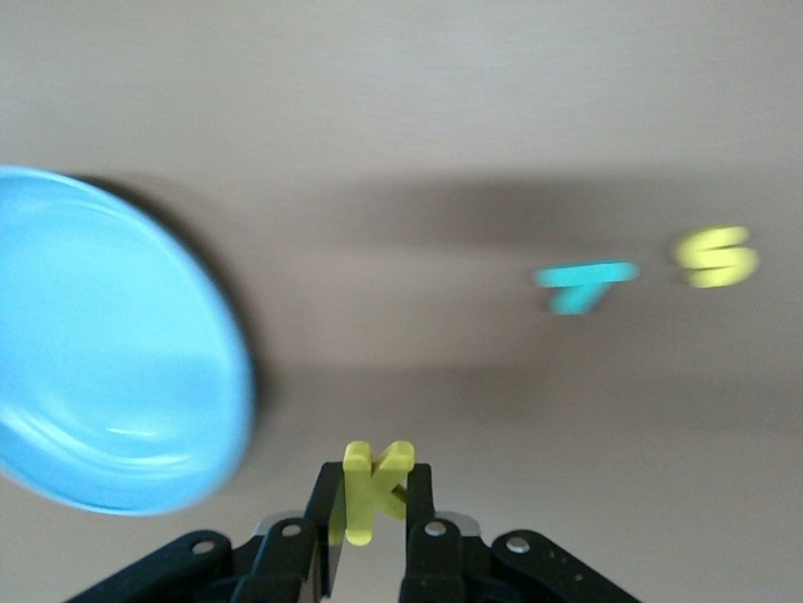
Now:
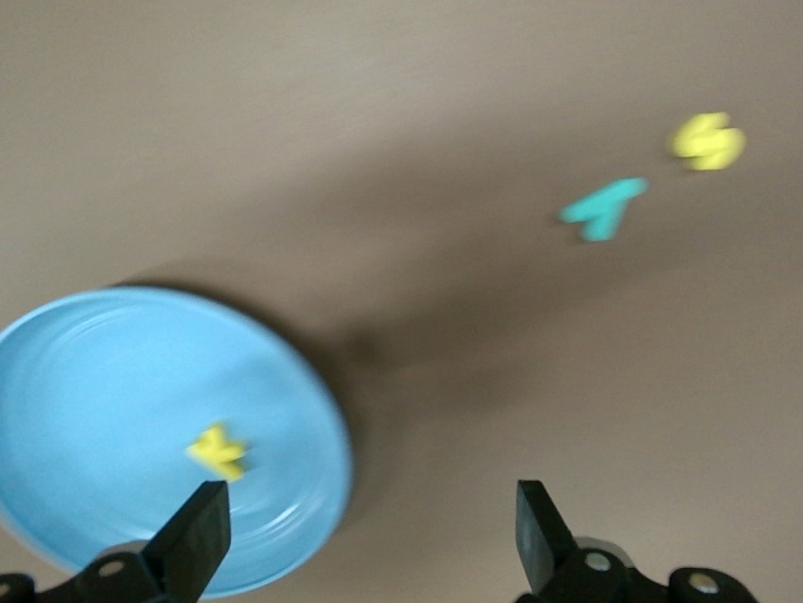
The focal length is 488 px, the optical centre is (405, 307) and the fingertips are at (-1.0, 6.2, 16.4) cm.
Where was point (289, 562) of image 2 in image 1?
[150, 503]
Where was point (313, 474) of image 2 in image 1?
[208, 433]
